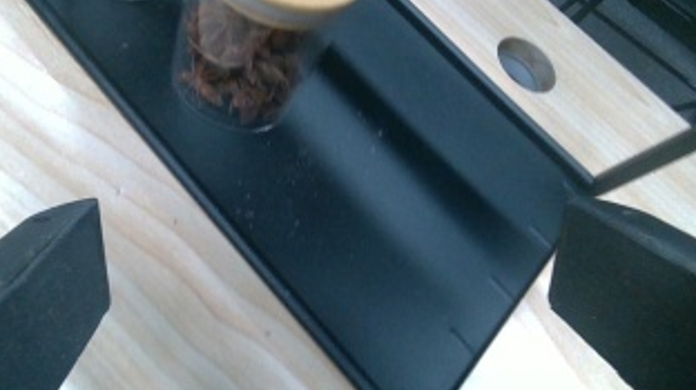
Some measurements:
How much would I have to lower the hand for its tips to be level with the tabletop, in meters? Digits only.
0.115
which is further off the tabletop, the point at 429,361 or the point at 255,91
point at 255,91
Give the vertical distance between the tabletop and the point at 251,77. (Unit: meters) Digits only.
0.050
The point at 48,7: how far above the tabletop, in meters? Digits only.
0.017
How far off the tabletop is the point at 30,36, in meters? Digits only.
0.000
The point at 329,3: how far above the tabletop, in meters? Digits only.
0.099
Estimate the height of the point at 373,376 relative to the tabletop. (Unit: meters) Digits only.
0.017
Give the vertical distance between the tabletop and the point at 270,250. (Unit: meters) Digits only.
0.016
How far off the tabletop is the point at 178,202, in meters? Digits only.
0.000
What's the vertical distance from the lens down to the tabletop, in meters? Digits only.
0.211
